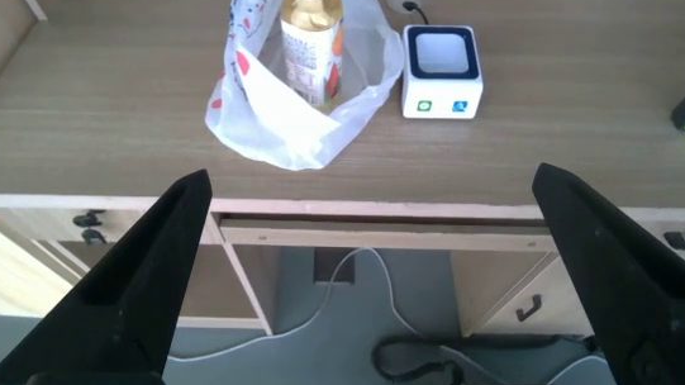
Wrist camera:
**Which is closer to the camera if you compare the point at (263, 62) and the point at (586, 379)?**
That would be the point at (263, 62).

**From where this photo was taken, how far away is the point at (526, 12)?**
It's roughly 27.8 inches from the lens.

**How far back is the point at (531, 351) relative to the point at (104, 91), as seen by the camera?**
20.8 inches, approximately.

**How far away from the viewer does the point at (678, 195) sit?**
About 19.9 inches.

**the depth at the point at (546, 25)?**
27.0 inches or so.

